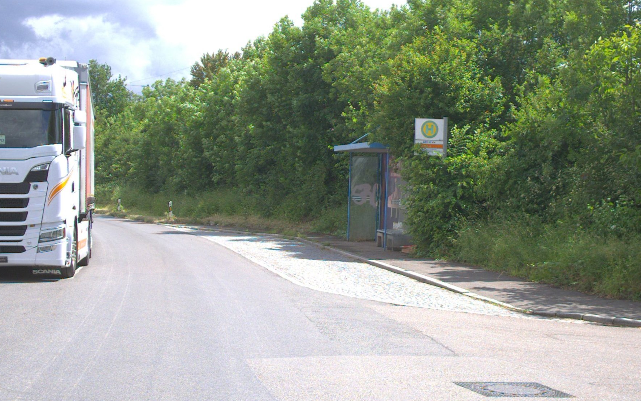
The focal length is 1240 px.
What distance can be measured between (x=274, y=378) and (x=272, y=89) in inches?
1515

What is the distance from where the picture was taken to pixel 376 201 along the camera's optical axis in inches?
1469

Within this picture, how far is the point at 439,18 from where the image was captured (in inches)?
1398

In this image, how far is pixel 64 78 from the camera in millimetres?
21740

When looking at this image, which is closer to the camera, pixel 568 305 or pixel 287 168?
pixel 568 305

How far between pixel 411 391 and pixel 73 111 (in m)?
13.3

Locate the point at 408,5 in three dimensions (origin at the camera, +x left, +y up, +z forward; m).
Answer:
(-3.00, 6.59, 42.17)

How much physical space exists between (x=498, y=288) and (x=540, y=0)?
1298 cm

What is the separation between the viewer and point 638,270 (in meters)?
20.9

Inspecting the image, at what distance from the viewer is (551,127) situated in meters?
28.0

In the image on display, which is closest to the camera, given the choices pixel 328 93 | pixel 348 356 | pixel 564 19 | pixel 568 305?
pixel 348 356

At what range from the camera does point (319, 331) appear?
46.5 ft

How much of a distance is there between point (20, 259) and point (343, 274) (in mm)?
6730

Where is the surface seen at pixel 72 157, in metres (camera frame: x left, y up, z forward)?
(4.34, 0.75, 21.58)

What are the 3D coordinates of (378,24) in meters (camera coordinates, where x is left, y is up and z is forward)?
(-1.99, 5.96, 42.29)

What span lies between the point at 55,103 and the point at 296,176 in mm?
32788

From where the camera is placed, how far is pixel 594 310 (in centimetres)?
1900

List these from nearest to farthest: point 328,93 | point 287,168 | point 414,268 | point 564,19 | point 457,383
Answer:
point 457,383 → point 414,268 → point 564,19 → point 328,93 → point 287,168

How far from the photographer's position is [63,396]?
952cm

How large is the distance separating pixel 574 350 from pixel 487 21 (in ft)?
67.9

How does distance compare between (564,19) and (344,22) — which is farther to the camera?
(344,22)

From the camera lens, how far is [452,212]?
29.8 metres

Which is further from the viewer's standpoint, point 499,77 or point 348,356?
point 499,77
